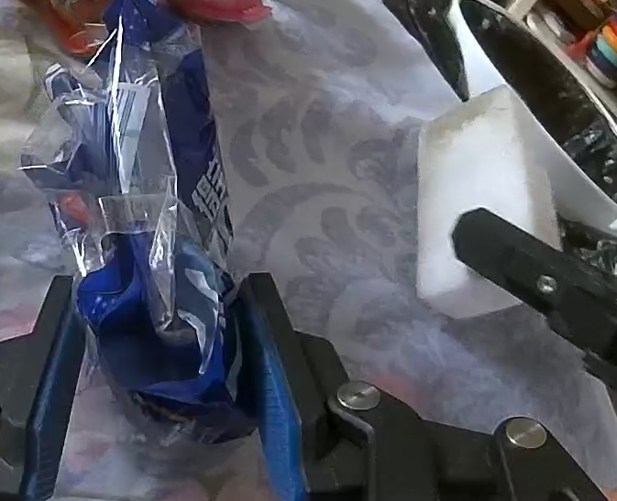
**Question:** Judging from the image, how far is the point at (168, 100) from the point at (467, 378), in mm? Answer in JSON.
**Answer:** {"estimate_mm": 147}

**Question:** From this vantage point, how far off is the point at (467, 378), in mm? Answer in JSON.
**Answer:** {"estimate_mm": 200}

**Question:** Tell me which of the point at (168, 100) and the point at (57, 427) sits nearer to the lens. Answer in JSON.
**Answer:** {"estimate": "point at (57, 427)"}

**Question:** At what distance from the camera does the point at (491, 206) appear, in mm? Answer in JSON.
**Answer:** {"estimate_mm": 188}

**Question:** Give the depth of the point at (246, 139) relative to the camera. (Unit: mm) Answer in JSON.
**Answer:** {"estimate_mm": 199}

